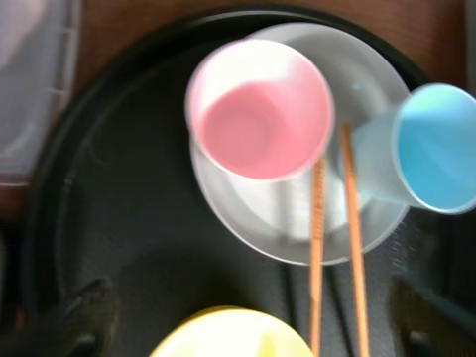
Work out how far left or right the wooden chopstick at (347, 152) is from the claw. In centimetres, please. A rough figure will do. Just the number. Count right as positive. 7
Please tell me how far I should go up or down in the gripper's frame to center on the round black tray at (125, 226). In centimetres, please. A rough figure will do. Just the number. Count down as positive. 6
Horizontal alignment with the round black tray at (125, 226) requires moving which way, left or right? left
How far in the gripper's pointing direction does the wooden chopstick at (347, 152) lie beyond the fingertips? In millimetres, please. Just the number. 151
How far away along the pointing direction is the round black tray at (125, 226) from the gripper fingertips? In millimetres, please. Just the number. 125
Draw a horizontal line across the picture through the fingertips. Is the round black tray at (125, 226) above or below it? above
